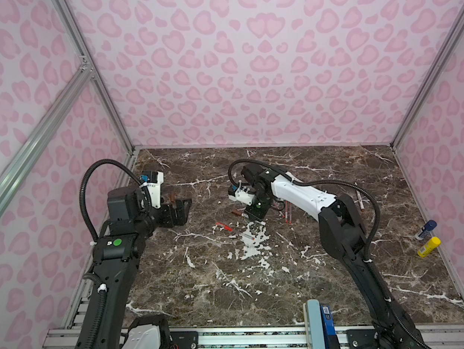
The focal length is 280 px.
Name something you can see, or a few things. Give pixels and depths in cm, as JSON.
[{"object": "blue device on rail", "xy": [330, 337], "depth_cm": 72.1}, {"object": "red pen lying alone", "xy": [218, 223], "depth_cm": 98.5}]
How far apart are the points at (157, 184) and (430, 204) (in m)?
0.990
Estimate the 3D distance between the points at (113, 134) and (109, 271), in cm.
81.1
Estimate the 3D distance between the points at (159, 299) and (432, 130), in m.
1.113
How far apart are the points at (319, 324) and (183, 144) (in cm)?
88.8
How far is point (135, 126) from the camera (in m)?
1.192
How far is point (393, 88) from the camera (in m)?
1.062
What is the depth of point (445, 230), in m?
0.982
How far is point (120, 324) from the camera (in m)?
0.461
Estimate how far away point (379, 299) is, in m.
0.644
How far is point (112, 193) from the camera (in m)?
0.593
